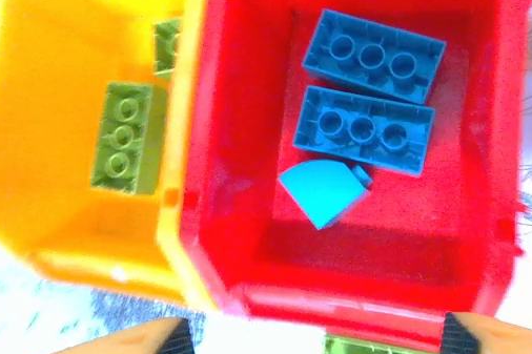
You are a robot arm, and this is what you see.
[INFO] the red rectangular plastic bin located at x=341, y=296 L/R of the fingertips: Right.
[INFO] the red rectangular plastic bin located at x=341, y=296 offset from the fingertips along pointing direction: 6.8 centimetres.
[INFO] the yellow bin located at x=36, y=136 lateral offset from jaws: 14.8 centimetres left.
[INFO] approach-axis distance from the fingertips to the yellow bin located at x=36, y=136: 13.9 centimetres.
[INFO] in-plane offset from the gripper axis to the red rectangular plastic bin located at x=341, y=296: 1.2 centimetres right / 4.9 centimetres down.
